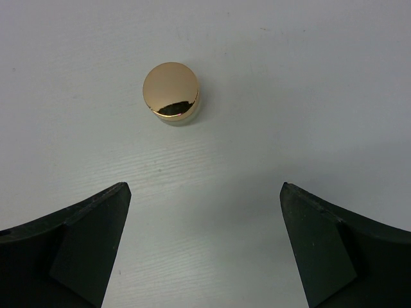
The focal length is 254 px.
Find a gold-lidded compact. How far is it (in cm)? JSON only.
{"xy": [171, 92], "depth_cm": 24.1}
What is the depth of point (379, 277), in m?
0.063
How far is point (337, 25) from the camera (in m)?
0.287
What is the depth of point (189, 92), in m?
0.240
